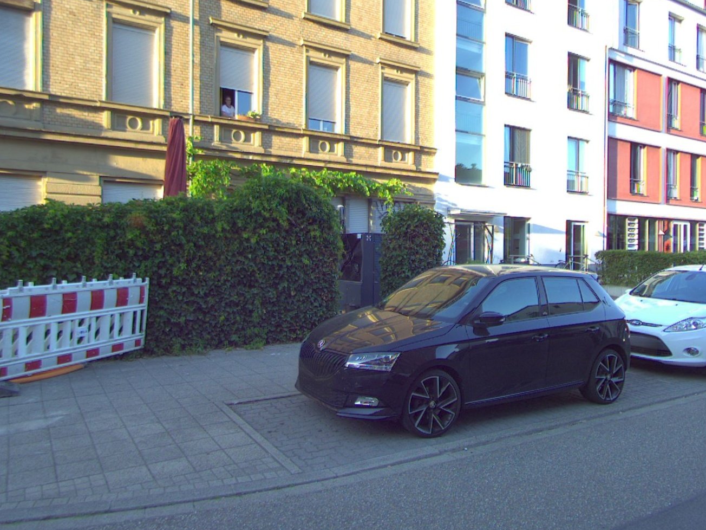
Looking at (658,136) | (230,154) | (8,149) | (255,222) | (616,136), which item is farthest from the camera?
(658,136)

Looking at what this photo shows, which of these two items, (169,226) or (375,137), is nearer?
(169,226)

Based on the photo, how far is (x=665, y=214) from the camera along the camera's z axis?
27966 mm

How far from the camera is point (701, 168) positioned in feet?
98.1

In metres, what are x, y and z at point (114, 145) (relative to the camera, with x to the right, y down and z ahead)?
(-6.26, -3.01, 13.75)

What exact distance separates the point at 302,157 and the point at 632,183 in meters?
18.6

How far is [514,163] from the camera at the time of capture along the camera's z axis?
21.8 meters

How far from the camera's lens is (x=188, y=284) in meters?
7.96

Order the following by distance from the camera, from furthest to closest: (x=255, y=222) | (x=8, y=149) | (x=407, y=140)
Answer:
(x=407, y=140) → (x=8, y=149) → (x=255, y=222)

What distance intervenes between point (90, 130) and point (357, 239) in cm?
732

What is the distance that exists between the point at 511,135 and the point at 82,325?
62.1 ft

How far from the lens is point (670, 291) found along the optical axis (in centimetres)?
800

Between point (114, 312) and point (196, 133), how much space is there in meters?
8.53

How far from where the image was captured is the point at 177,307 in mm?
7877

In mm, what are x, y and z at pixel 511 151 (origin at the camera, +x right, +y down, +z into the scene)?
(6428, -4444, 21715)

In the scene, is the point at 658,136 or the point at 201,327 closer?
the point at 201,327

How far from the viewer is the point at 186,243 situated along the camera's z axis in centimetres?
789

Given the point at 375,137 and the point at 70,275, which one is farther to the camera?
the point at 375,137

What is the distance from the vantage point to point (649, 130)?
2705 cm

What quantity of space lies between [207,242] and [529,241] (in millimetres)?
17184

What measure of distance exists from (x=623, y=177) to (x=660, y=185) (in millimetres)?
3358

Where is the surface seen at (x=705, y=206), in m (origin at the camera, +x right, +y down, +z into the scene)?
(19.72, -3.15, 30.21)

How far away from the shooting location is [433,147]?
63.8 ft
